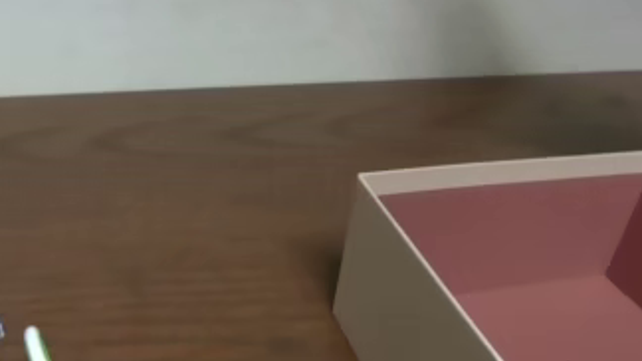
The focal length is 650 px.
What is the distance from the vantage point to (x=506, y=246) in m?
0.388

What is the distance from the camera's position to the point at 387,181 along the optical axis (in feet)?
1.085

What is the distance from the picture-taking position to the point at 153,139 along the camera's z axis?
52.3 cm

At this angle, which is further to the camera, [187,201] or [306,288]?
[187,201]

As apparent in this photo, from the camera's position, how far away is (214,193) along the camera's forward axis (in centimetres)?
46.6

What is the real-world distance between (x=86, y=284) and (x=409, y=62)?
446 millimetres

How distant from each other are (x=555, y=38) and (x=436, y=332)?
572 mm

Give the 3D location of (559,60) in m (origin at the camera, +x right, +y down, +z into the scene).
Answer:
(0.267, -0.136, 0.771)

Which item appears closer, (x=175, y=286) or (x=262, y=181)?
(x=175, y=286)

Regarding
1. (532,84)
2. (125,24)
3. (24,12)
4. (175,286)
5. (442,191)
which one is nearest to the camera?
(442,191)

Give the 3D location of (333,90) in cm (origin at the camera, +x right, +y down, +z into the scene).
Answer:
(1.1, -9.2, 66.2)

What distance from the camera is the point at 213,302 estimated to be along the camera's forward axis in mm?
364

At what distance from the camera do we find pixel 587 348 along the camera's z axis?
1.236 feet

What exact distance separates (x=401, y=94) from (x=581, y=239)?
30.2cm

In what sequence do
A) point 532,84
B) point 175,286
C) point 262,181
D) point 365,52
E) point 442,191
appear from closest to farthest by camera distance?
point 442,191
point 175,286
point 262,181
point 365,52
point 532,84

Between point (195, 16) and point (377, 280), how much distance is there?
0.366 metres

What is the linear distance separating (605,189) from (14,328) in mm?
337

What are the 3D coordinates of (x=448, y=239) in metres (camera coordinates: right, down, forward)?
(0.069, 0.032, 0.367)

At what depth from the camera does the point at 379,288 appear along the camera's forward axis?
0.313 m

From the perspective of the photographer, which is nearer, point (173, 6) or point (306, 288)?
point (306, 288)

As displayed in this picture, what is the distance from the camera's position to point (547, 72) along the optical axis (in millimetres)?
773

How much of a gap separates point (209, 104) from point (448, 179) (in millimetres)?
309

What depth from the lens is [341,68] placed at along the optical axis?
672 mm
